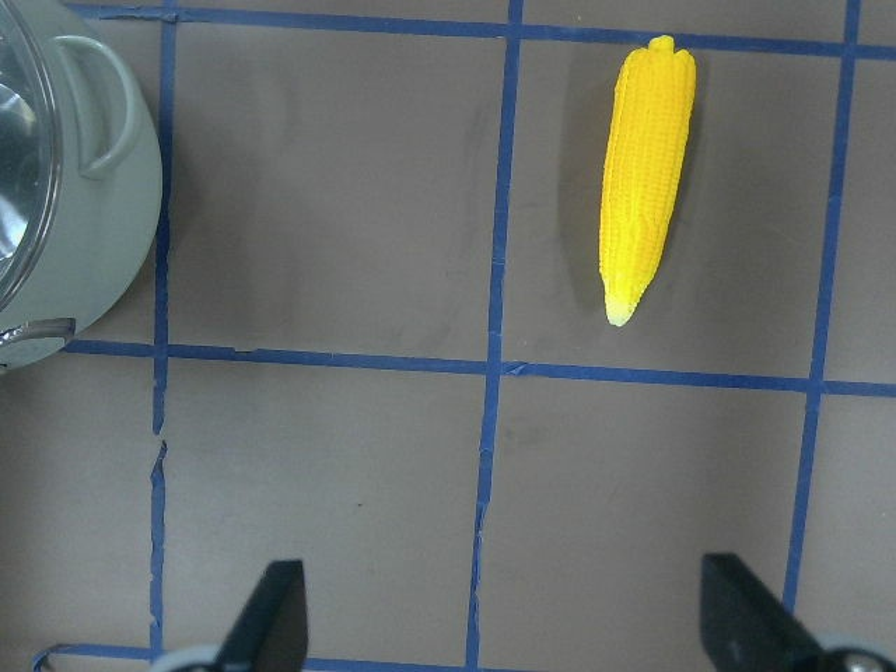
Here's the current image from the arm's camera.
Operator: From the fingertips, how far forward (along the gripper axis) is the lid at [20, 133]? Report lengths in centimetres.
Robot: It's 27.1 centimetres.
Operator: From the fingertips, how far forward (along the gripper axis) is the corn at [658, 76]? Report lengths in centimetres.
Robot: It's 27.0 centimetres.
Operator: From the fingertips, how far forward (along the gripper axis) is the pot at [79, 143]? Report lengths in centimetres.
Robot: It's 19.1 centimetres.
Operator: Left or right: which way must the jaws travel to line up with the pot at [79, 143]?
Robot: I'm going with left.
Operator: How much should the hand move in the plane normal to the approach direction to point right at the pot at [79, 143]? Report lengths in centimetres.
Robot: In the gripper frame, pointing the fingers straight at the pot at [79, 143] calls for a shift of 20.8 centimetres left and 14.0 centimetres up.
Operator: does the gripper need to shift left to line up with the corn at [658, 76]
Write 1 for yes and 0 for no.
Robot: 0
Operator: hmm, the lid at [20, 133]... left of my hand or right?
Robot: Should be left.
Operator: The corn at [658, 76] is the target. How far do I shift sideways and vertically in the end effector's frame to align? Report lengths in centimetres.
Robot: You'd move 11.6 centimetres right and 19.5 centimetres up.
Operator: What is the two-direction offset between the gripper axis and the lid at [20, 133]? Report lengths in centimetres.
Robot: The gripper should go 29.2 centimetres left and 16.2 centimetres up.
